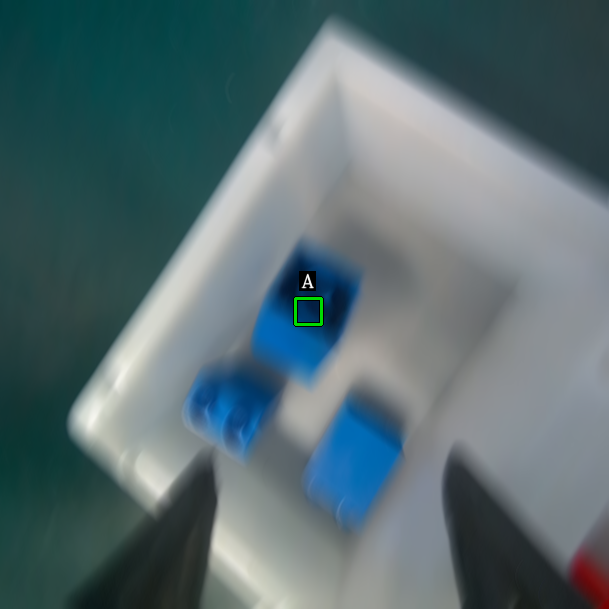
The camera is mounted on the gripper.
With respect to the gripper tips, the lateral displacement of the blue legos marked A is 4 mm left.
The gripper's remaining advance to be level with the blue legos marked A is 60 mm.
